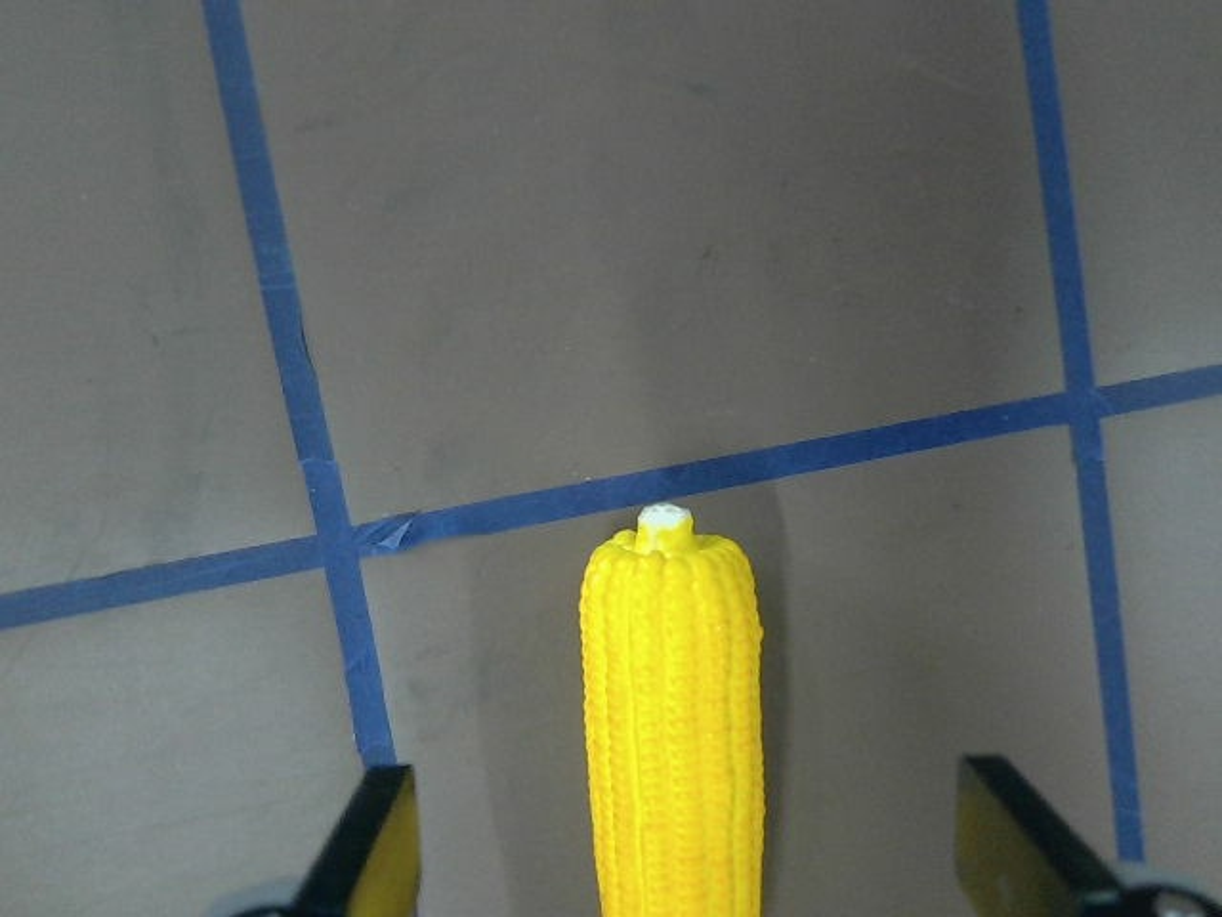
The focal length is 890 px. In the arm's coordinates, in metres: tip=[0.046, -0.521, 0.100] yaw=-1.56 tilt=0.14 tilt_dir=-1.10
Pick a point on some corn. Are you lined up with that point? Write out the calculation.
Corn: pixel (673, 631)
Going straight down, the gripper lands at: (630, 672)
Error right in the picture ≈ 0.010 m
Error up in the picture ≈ 0.011 m
Picture right, in the arm's axes = (cos(yaw), sin(yaw)) = (cos(-1.56), sin(-1.56)) = (0.011, -1.000)
Picture up, in the arm's axes = (-sin(yaw), cos(yaw)) = (1.000, 0.011)
Move = error right × picture right + error up × picture up = 0.010 × (0.011, -1.000) + 0.011 × (1.000, 0.011) = (0.011, -0.010) m
Target = tip + move = (0.046, -0.521) + (0.011, -0.010) = (0.057, -0.531) m
Distance to move = √(0.011² + (-0.010)²) = 0.015 m
Lined up (within 0.02 m)? 0.015 < 0.02, so yes
